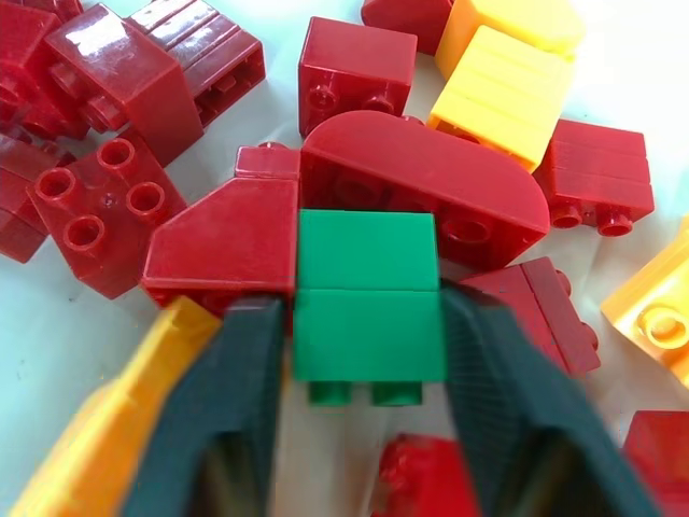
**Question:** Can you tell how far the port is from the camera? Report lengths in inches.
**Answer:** There isn't a port in this view.

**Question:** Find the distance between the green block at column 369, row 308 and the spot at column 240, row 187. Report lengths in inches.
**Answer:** 1.5 in

